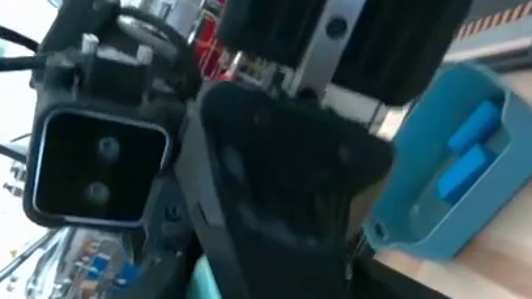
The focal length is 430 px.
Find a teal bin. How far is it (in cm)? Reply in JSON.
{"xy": [417, 213], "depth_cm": 53.4}
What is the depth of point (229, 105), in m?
0.11
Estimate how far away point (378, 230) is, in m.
0.49
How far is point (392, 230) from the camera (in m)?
0.52
